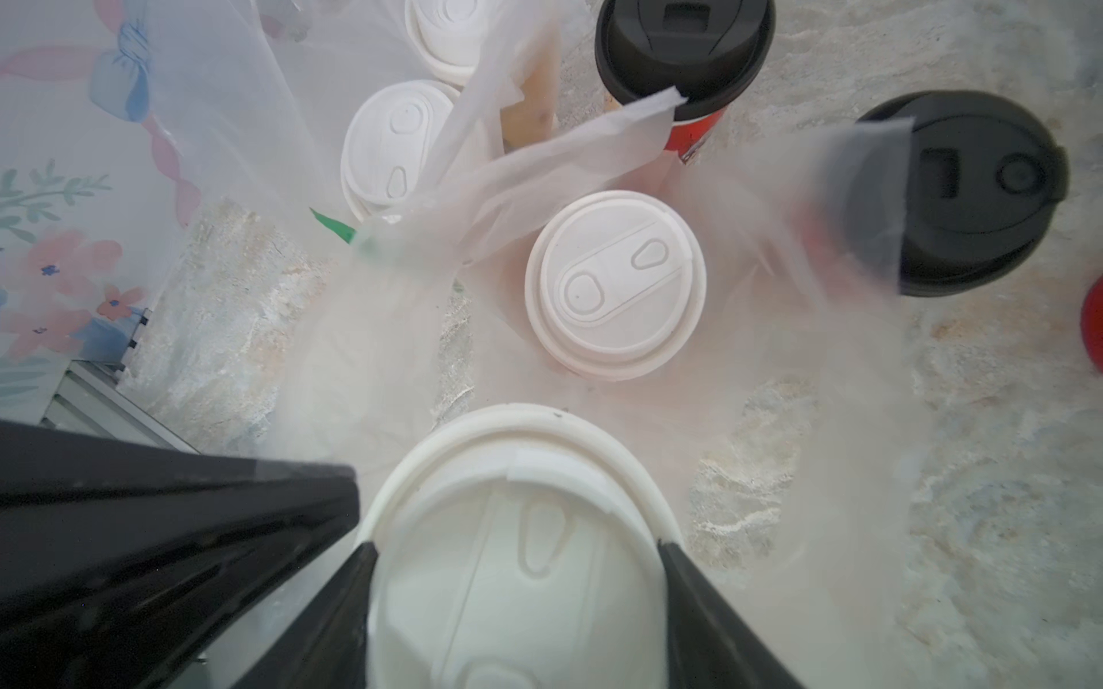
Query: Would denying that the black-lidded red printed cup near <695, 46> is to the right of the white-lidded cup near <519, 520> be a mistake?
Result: Yes
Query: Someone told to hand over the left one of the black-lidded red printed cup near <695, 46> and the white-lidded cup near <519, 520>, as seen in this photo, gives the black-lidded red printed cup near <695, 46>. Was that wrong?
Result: Yes
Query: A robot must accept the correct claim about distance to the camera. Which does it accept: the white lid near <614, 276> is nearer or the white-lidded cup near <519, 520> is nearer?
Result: The white-lidded cup is nearer
